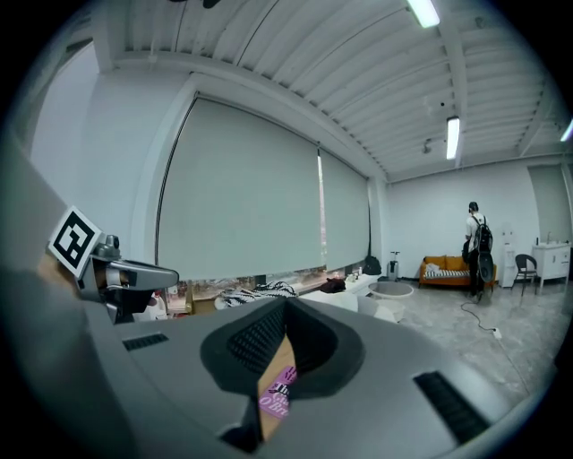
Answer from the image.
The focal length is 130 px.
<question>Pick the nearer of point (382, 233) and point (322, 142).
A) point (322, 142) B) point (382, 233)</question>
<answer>A</answer>
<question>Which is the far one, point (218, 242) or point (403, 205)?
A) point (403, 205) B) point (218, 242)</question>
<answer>A</answer>
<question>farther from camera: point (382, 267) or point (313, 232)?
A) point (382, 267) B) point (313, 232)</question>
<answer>A</answer>
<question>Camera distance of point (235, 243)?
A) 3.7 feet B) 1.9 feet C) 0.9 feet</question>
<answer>A</answer>
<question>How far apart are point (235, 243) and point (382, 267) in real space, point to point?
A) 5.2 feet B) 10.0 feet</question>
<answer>B</answer>
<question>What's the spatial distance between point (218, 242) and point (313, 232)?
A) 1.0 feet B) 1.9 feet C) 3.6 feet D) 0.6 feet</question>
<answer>C</answer>
